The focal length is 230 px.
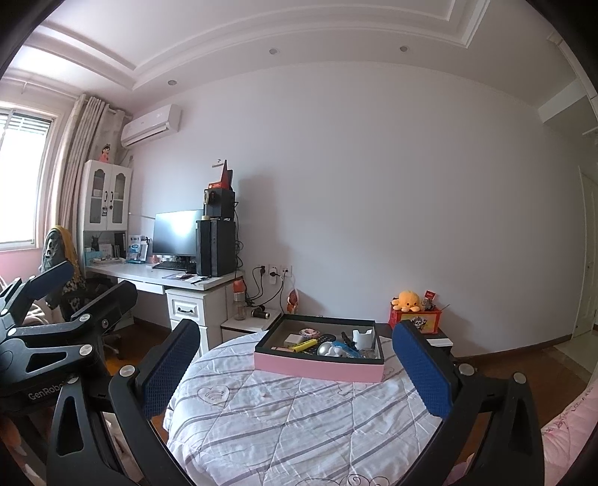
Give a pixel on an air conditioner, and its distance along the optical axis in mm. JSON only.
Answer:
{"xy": [151, 125], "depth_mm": 1693}

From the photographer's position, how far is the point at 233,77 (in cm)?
166.2

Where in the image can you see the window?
(22,179)

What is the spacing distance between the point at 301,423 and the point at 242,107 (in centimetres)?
211.6

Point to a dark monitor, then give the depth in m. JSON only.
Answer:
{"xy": [177, 233], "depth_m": 1.653}

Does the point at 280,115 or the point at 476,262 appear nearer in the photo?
the point at 476,262

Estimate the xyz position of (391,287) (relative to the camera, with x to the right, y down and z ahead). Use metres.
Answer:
(0.680, 0.215, 1.500)

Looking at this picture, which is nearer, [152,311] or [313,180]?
[313,180]

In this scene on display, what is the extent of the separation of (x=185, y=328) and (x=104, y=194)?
8.156 ft

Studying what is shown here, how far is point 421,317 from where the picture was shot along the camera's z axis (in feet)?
4.154

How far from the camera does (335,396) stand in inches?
14.73

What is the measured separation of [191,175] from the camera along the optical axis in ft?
5.869

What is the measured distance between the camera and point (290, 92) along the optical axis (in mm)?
1563

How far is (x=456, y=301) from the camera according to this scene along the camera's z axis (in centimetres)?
139.3

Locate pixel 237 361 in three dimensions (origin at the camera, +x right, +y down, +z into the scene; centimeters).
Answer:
(-13.3, 24.6, 49.0)

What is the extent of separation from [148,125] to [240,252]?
1.670 meters

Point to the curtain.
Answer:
[80, 160]

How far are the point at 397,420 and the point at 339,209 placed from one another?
1402mm

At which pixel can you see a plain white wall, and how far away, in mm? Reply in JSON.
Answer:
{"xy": [373, 186], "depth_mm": 1489}

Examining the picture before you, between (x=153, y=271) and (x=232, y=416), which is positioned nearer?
(x=232, y=416)

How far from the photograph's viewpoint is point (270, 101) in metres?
1.605

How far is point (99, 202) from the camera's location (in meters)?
1.608
